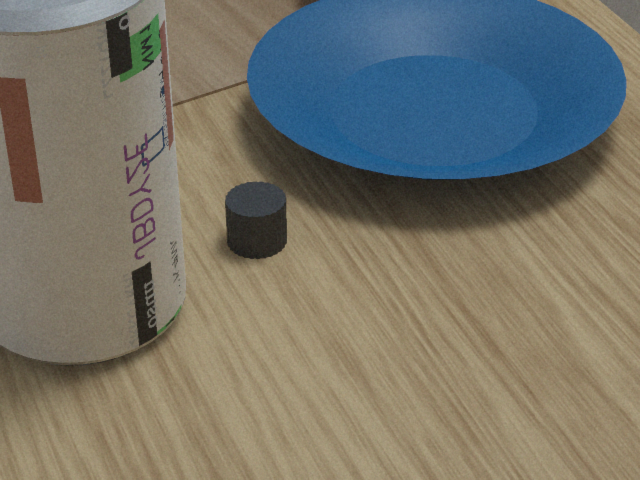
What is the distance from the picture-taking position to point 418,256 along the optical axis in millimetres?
497

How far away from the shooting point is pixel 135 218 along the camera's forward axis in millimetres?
427

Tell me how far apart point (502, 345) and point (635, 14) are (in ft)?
2.658

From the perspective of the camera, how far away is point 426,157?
0.536 m

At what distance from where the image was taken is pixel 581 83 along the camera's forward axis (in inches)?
21.98

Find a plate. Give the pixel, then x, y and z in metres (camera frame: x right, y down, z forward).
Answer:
(437,84), at (0.045, -0.060, 0.576)

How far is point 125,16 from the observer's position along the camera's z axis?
1.279 ft

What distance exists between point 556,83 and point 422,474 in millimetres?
204

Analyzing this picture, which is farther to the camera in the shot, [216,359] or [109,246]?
[216,359]

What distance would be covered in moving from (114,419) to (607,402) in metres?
0.145

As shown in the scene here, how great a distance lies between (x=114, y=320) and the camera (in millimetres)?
442

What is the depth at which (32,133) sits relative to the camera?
398 mm

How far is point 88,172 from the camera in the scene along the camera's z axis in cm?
40.9

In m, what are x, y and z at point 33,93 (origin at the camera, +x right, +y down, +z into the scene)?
(-0.075, -0.038, 0.390)

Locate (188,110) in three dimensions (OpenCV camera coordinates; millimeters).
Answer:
(-50, -50, 569)

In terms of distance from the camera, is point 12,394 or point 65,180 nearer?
point 65,180

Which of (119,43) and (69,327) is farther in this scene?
(69,327)

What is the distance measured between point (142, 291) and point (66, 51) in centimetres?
8.8
